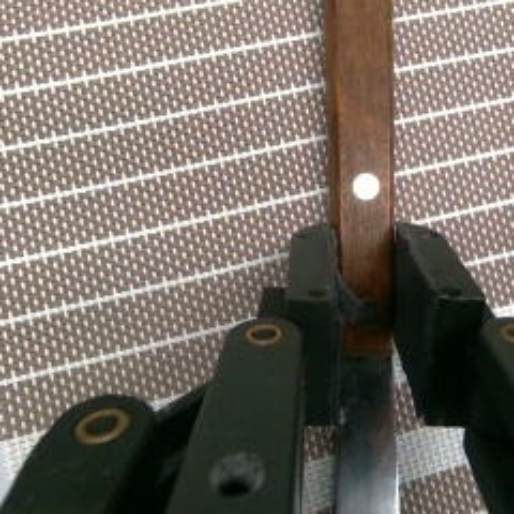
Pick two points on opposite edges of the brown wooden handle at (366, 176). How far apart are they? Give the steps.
True size ≈ 1.2 cm
Edges: (331, 177), (391, 176)
Apparent size = √((391 − 331)² + (177 − 176)²) = 60 px
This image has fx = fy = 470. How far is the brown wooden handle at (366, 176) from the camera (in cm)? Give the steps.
Depth = focal length × true size ÷ apparent size = 470 × 1.2 ÷ 60 = 9.4 cm
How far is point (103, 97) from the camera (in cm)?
11.0
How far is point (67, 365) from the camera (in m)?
0.10
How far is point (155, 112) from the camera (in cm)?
11.0
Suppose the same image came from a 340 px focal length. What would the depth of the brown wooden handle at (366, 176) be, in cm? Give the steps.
Depth = focal length × true size ÷ apparent size = 340 × 1.2 ÷ 60 = 6.8 cm
